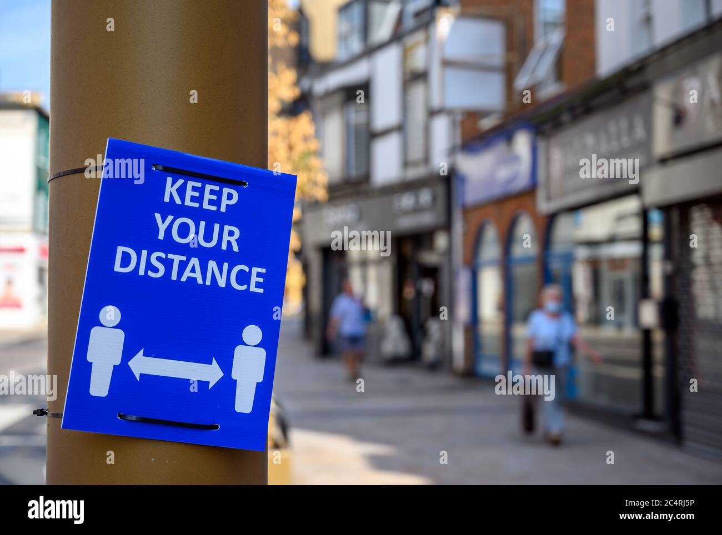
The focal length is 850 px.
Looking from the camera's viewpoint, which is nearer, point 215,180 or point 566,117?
point 215,180

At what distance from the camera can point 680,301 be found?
981 centimetres

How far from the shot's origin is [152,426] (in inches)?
65.7

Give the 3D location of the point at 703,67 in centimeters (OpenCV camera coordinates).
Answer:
(364, -213, 899)

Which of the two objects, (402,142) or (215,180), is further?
(402,142)

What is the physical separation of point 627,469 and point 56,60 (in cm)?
761

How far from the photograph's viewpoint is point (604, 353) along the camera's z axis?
38.5 ft

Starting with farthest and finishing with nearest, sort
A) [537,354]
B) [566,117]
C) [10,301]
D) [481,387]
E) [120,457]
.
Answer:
1. [10,301]
2. [481,387]
3. [566,117]
4. [537,354]
5. [120,457]

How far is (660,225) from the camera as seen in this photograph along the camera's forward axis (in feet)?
34.1

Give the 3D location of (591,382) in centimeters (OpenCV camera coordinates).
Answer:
(329, 165, 1211)

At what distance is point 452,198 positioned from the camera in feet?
59.3

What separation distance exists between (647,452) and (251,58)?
8.58 m

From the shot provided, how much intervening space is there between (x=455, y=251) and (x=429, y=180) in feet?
5.96

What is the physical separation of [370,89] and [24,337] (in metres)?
15.4

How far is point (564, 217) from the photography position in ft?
43.5

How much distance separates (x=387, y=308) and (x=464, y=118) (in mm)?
5688

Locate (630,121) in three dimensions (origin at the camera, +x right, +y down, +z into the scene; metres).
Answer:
(3.41, -1.85, 10.73)

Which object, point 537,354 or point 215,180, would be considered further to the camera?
point 537,354

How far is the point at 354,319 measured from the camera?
54.2ft

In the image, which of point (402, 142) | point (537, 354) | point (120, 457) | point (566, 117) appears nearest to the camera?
point (120, 457)

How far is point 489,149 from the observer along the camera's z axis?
15984mm

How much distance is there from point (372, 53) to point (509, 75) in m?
6.88

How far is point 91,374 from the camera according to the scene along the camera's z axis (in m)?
1.63
